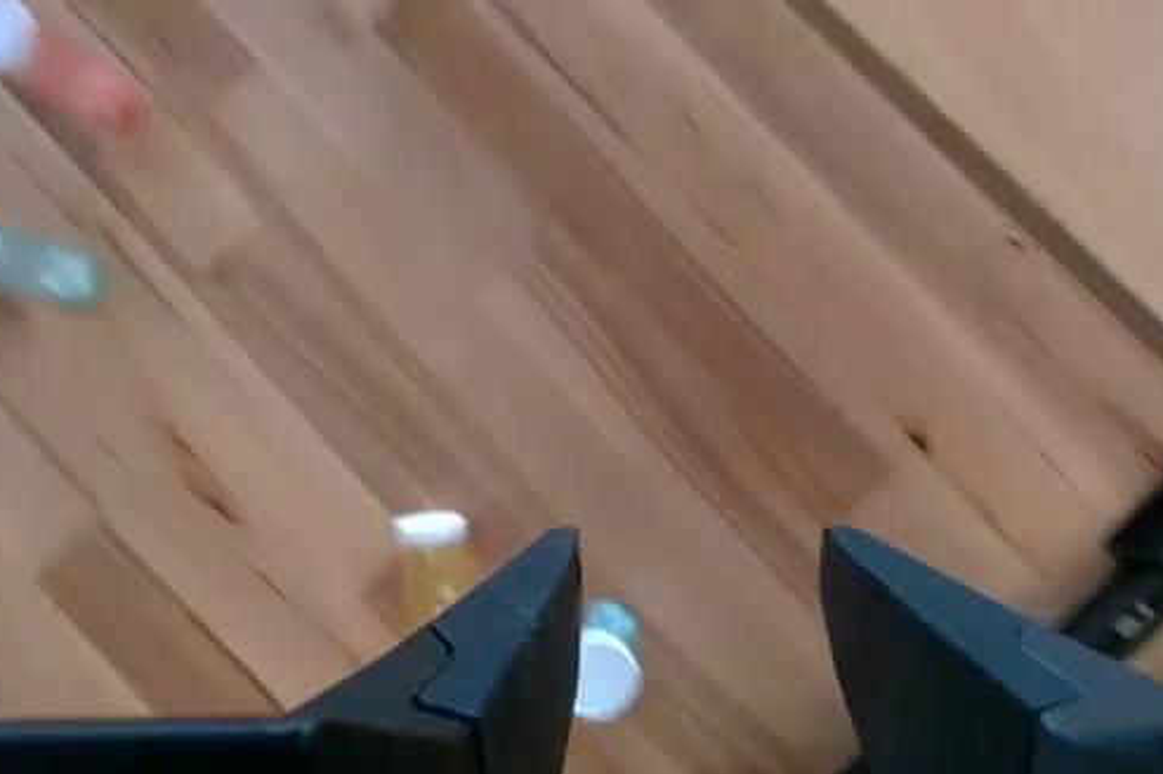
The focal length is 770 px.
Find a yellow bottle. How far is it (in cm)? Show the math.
Pixel: (439, 565)
Edge pixels: (404, 571), (474, 561)
Size in the image = sqrt((474 - 404)**2 + (571 - 561)**2) = 71 px
True size ~ 3.0 cm
Depth = focal length * true size / size in the image = 770 * 3.0 / 71 = 32.5 cm
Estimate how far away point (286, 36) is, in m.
0.32
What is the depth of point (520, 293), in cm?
32.1
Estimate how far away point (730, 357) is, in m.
0.32
